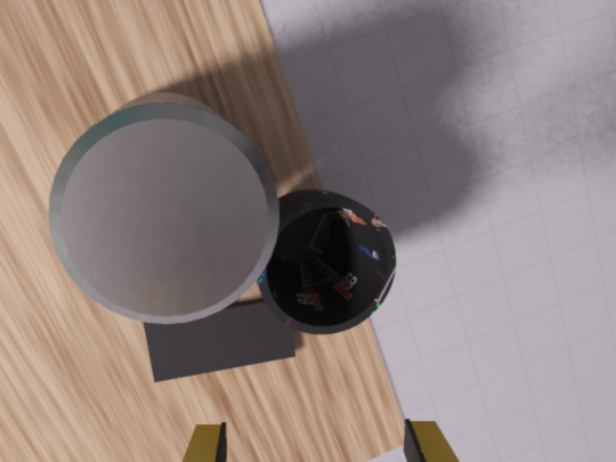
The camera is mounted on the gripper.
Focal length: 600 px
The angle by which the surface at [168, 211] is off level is 0°.
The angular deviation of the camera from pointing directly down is 19°.
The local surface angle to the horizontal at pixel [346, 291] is 84°.
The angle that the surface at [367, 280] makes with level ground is 86°.
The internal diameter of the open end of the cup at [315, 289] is 5.1 cm.
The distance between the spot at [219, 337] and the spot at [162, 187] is 15.4 cm.
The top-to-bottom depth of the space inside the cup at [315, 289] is 6.0 cm.
